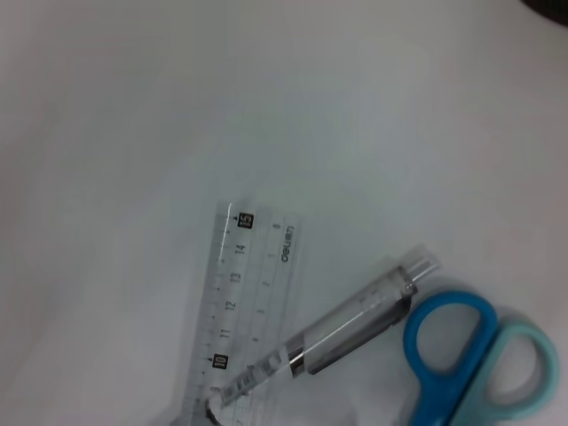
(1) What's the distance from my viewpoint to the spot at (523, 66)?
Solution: Around 187mm
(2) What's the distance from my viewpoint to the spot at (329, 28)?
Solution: Around 195mm
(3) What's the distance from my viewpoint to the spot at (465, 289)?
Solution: Around 188mm
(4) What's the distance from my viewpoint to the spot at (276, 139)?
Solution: Around 196mm
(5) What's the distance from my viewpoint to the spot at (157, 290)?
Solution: Around 200mm
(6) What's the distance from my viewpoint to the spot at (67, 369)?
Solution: Around 204mm
